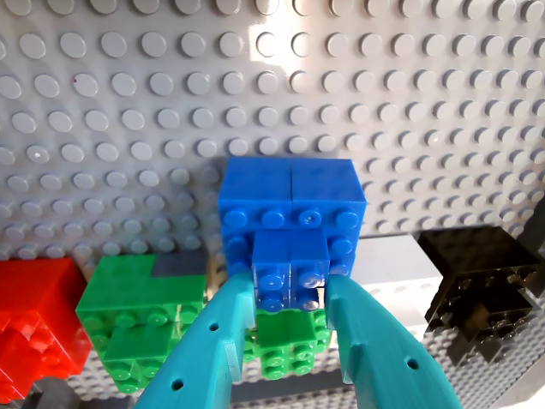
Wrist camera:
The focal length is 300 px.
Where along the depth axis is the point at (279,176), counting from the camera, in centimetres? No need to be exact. 7
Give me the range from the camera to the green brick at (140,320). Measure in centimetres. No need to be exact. 8
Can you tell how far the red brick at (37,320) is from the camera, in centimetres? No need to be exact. 7
